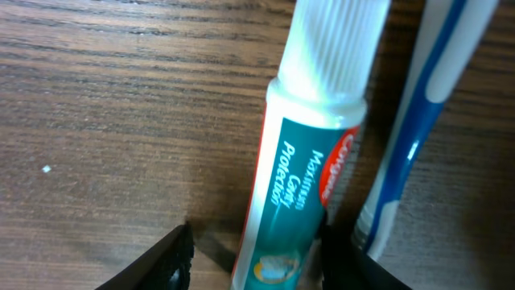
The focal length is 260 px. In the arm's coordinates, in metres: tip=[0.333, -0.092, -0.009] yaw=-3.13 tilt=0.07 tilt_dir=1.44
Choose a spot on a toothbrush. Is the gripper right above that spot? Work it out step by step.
Toothbrush: pixel (456, 18)
Spot straight below the gripper: (255, 238)
Offset right in the image ≈ 0.041 m
Offset up in the image ≈ 0.073 m
Image right, in the arm's axes = (cos(yaw), sin(yaw)) = (cos(-3.13), sin(-3.13)) = (-1.000, -0.012)
Image up, in the arm's axes = (-sin(yaw), cos(yaw)) = (0.012, -1.000)
Move = offset right × image right + offset up × image up = 0.041 × (-1.000, -0.012) + 0.073 × (0.012, -1.000) = (-0.040, -0.073) m
New position = tip + move = (0.333, -0.092) + (-0.040, -0.073) = (0.293, -0.165) m
Length of the move = √((-0.040)² + (-0.073)²) = 0.083 m
Lined up (within 0.02 m)? 0.083 ≥ 0.02, so no
